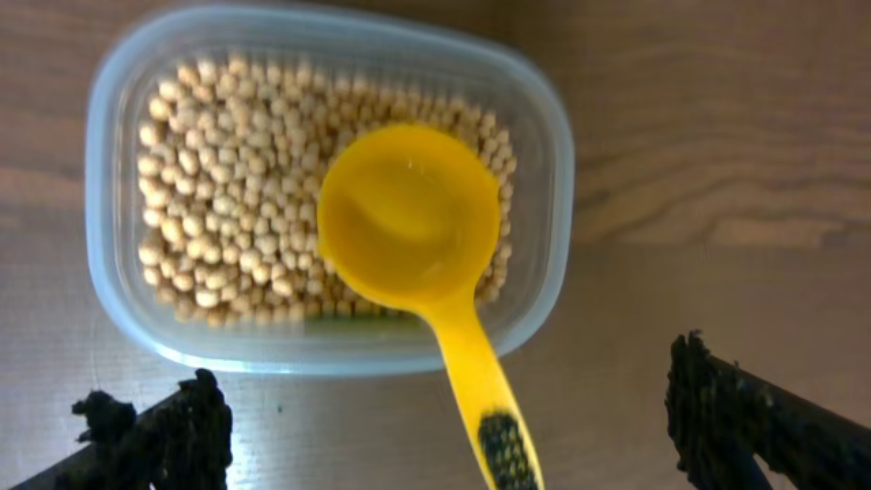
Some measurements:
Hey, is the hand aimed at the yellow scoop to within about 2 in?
yes

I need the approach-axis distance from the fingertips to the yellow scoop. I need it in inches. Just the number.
3.4

